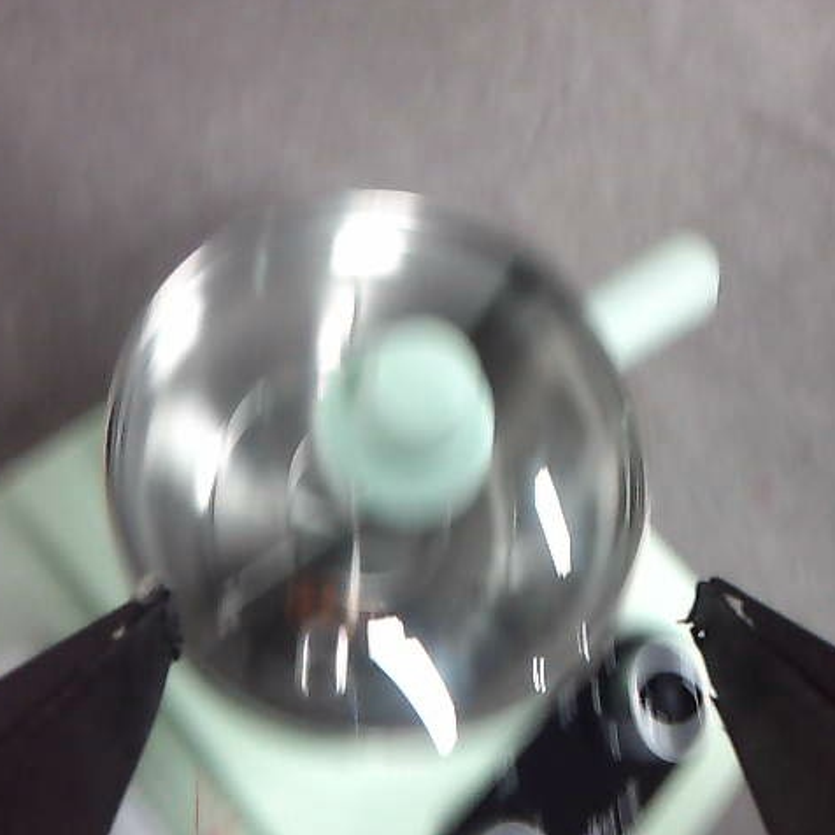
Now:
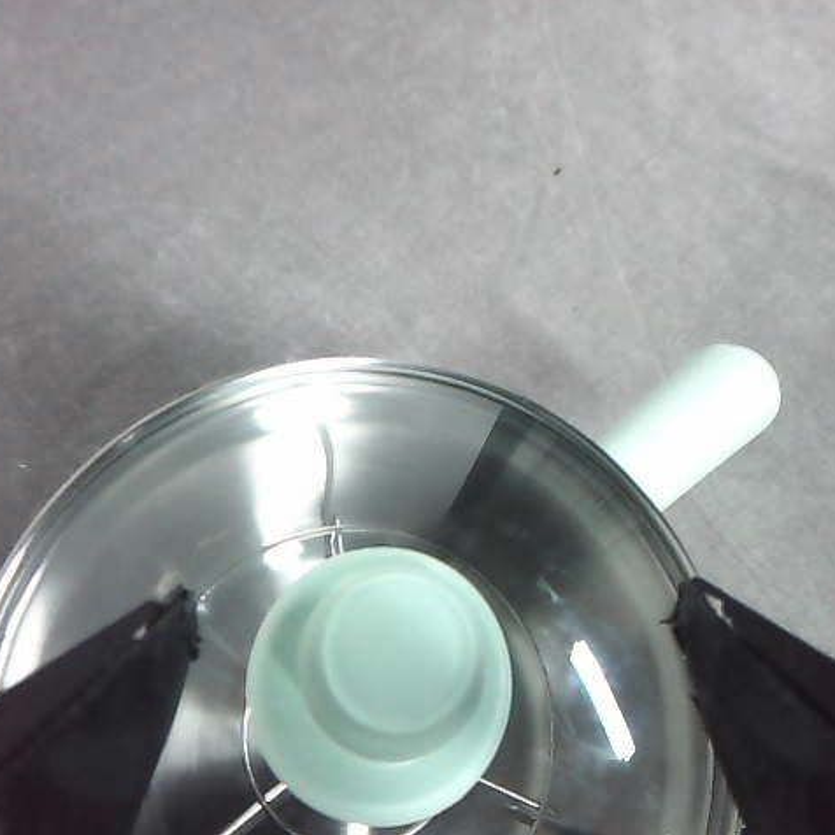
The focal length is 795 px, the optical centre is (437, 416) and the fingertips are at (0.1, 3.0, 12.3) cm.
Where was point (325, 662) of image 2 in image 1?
[376, 393]
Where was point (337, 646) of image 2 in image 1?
[385, 384]
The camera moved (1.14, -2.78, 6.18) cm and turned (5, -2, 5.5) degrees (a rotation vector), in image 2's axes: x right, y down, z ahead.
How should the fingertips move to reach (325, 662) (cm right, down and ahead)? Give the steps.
In image 1: (376, 393)
Lens distortion: small
With the camera's turn undone = (376, 393) rotated by (-5, 2, -5.5) degrees = (405, 467)
Disparity in y = 467 - 662 = -195 px
Pixels from centre = 467 - 416 = 51 px
Depth = (focal length * move down - pixels from centre * move ahead) / disparity = (795 * (-2.78) - 51 * 6.18) / (-195) = (-2210.1 - 315.18) / (-195) = -2525.28 / (-195) = 13.0 cm
Right of the camera = (x - centre x) * depth / focal length = (325 - 437) * 13.0 / 795 = -1.8 cm
Down from the camera = (y - centre y) * depth / focal length = (662 - 416) * 13.0 / 795 = 4.0 cm
Offset = (right, down, depth) - fingertips = (-1.8, 4.0, 13.0) - (0.1, 3.0, 12.3) = (-1.9, 1.0, 0.7) cm
Would closing now pinch that exact spot? maybe
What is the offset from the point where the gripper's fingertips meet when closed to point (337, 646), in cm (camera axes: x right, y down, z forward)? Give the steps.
In image 1: (385, 384)
Lens distortion: small
With the camera's turn undone = (385, 384) rotated by (-5, 2, -5.5) degrees = (413, 457)
Disparity in y = 457 - 646 = -189 px
Pixels from centre = 457 - 416 = 41 px
Depth = (focal length * move down - pixels from centre * move ahead) / disparity = (795 * (-2.78) - 41 * 6.18) / (-189) = (-2210.1 - 253.38) / (-189) = -2463.48 / (-189) = 13.0 cm
Right of the camera = (x - centre x) * depth / focal length = (337 - 437) * 13.0 / 795 = -1.6 cm
Down from the camera = (y - centre y) * depth / focal length = (646 - 416) * 13.0 / 795 = 3.8 cm
Offset = (right, down, depth) - fingertips = (-1.6, 3.8, 13.0) - (0.1, 3.0, 12.3) = (-1.7, 0.8, 0.7) cm
Would closing now pinch that exact spot? yes
